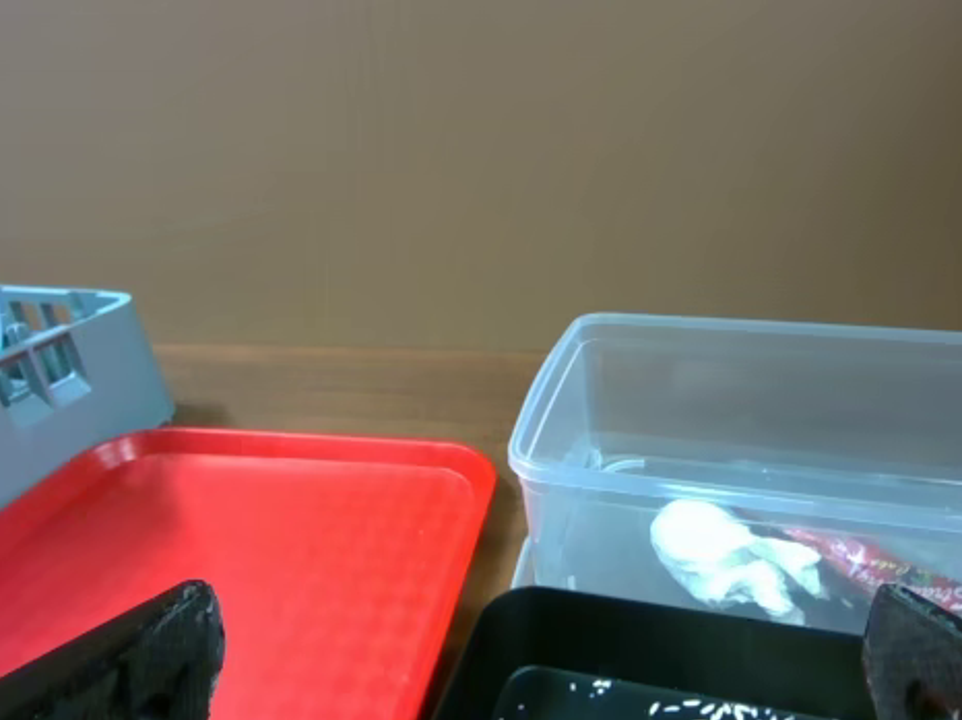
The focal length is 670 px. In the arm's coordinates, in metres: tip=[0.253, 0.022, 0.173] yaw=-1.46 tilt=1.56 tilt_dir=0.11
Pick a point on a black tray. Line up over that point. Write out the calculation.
Black tray: pixel (550, 619)
Where the gripper would land: below the picture
Offset right in the picture ≈ -0.002 m
Offset up in the picture ≈ 0.154 m
Picture right, in the arm's axes = (cos(yaw), sin(yaw)) = (cos(-1.46), sin(-1.46)) = (0.111, -0.994)
Picture up, in the arm's axes = (-sin(yaw), cos(yaw)) = (0.994, 0.111)
Move = offset right × picture right + offset up × picture up = -0.002 × (0.111, -0.994) + 0.154 × (0.994, 0.111) = (0.153, 0.019) m
Goal = tip + move = (0.253, 0.022) + (0.153, 0.019) = (0.406, 0.041) m
Length of the move = √(0.153² + 0.019²) = 0.154 m
Already lined up (within 0.02 m)? 0.154 ≥ 0.02, so no
